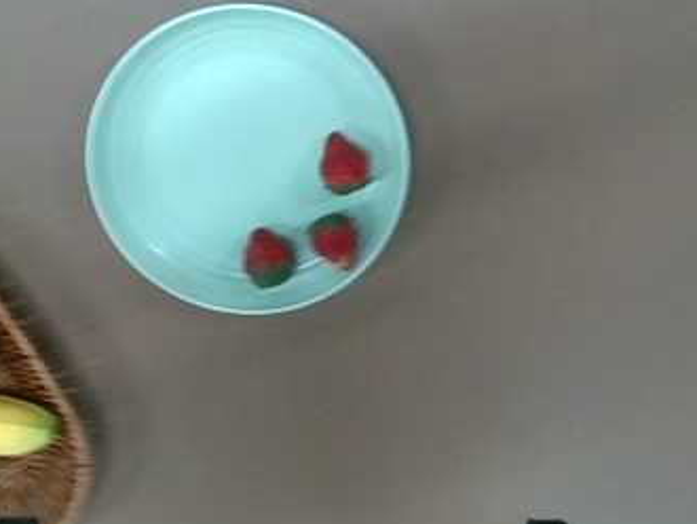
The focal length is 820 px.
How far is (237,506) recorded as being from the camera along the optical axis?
0.62 meters

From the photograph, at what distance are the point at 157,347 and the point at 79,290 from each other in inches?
2.61

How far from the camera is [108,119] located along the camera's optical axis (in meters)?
0.49

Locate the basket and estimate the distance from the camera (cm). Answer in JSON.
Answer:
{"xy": [58, 451], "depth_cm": 57.6}

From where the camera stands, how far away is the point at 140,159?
511 mm

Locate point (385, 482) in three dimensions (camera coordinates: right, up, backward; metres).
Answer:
(0.027, -0.165, -0.621)

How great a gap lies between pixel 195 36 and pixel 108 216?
124 millimetres

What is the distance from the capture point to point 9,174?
0.52 metres

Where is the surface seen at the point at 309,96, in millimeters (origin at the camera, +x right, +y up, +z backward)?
(-24, 103, -505)

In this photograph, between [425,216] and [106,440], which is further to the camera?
[106,440]

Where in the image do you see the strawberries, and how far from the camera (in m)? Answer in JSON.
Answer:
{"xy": [271, 258], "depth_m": 0.521}

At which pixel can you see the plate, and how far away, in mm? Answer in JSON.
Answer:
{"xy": [193, 132], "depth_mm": 510}

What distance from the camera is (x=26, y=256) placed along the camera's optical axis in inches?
21.27

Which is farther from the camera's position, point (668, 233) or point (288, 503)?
point (288, 503)

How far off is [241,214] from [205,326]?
0.288 ft

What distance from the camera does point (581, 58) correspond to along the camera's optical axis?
50.7 centimetres

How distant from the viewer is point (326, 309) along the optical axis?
1.855 feet

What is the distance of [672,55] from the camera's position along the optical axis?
1.671 ft

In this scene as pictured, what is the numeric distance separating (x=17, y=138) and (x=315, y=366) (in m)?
0.25

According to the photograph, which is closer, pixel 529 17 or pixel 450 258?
pixel 529 17
